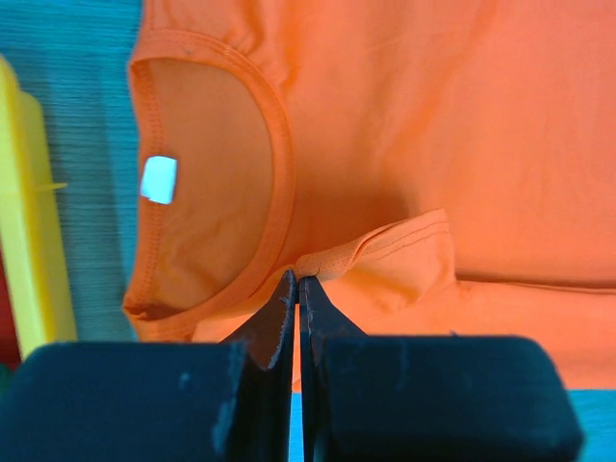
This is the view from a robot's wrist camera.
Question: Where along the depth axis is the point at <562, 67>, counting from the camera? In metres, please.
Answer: Around 0.256m.

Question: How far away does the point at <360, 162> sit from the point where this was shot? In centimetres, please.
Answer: The depth is 24.5cm.

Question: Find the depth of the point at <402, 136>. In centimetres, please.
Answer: 24.7cm from the camera.

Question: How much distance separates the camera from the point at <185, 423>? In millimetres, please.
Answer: Close to 29mm.

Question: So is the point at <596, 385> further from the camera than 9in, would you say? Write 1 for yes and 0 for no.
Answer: 1

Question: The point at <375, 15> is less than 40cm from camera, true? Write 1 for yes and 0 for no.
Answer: 1

